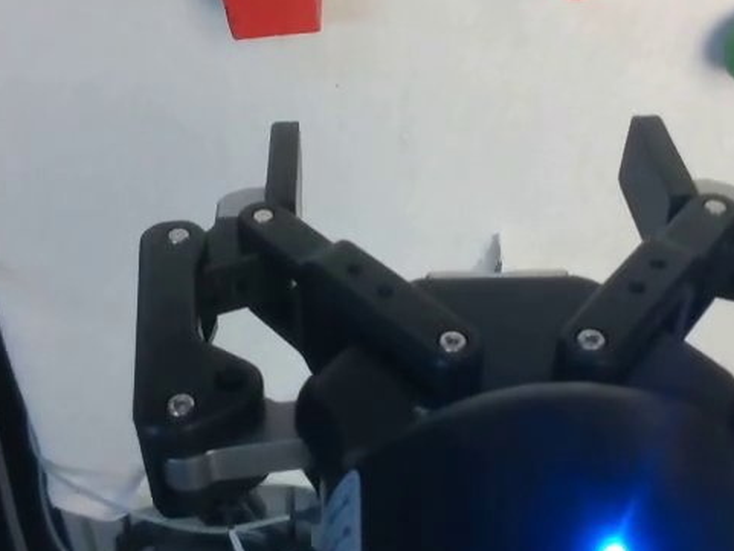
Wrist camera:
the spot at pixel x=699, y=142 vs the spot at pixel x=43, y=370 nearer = spot at pixel x=699, y=142
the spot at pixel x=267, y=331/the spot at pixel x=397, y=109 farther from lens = spot at pixel x=267, y=331
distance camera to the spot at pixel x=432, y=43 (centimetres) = 55.5
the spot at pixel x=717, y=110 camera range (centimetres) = 58.8
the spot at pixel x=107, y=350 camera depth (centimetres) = 74.4
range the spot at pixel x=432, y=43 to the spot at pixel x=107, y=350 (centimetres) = 36.9
